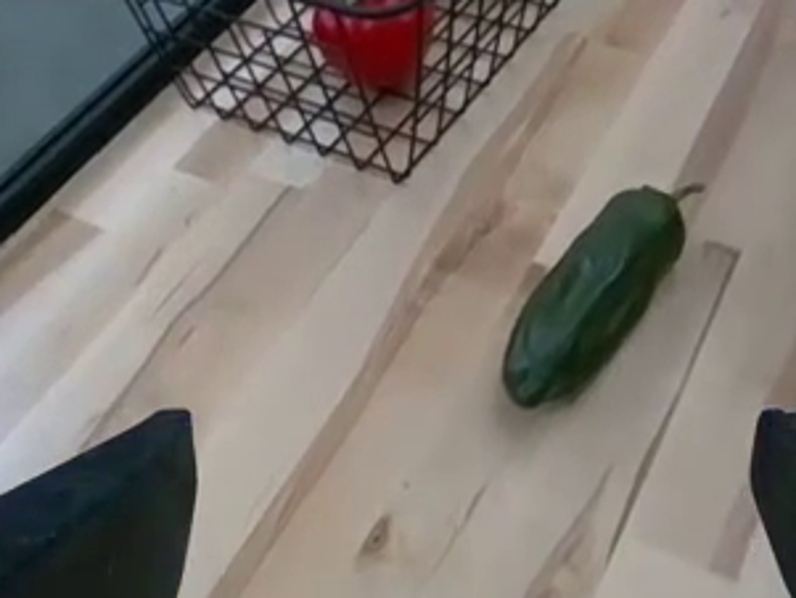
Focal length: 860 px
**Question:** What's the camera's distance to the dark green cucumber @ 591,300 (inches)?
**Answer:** It's 14.2 inches away.

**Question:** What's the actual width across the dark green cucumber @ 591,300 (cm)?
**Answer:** Around 4.4 centimetres across.

